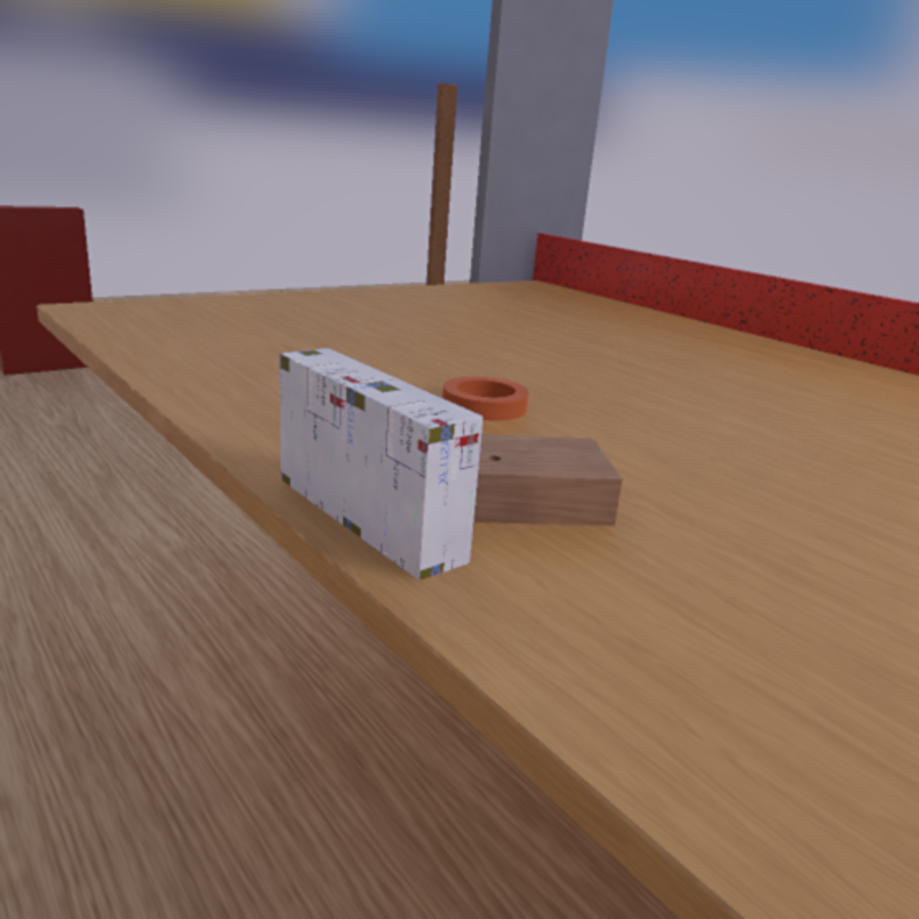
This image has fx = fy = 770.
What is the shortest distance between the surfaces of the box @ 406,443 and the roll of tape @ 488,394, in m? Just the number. 0.236
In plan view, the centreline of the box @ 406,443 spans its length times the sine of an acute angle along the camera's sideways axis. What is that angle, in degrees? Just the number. 42
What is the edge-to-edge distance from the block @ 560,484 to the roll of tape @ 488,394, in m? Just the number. 0.175
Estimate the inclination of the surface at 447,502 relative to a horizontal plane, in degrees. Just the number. 90
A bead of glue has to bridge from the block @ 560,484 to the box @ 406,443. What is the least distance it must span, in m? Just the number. 0.025
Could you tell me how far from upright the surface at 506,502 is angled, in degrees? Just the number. 0
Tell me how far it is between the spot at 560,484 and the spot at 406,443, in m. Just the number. 0.172
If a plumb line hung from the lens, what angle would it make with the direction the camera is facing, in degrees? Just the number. 68
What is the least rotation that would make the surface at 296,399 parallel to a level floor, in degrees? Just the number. 90
